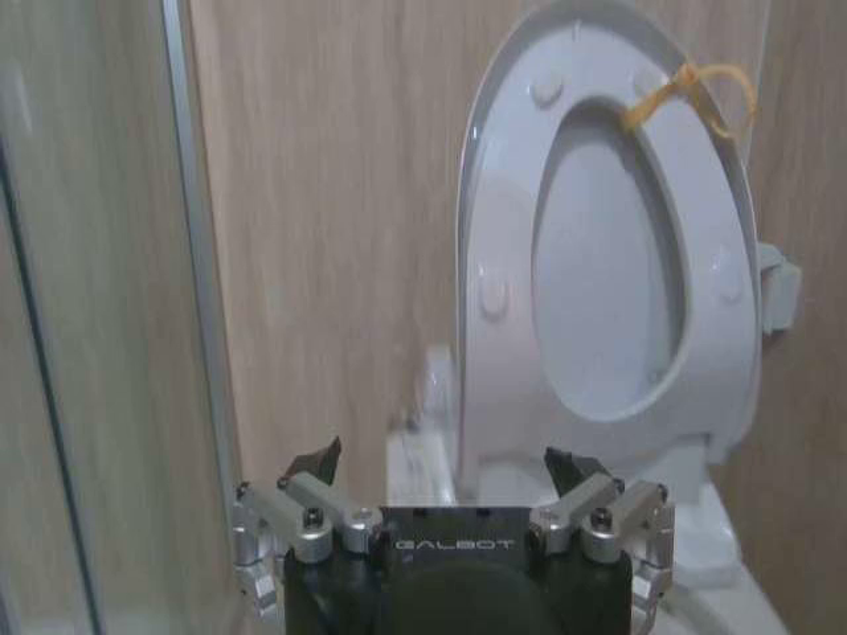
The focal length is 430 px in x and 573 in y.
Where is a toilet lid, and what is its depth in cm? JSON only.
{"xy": [610, 344], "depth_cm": 59.7}
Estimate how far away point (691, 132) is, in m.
0.54
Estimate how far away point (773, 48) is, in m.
0.81
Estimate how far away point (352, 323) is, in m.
0.85
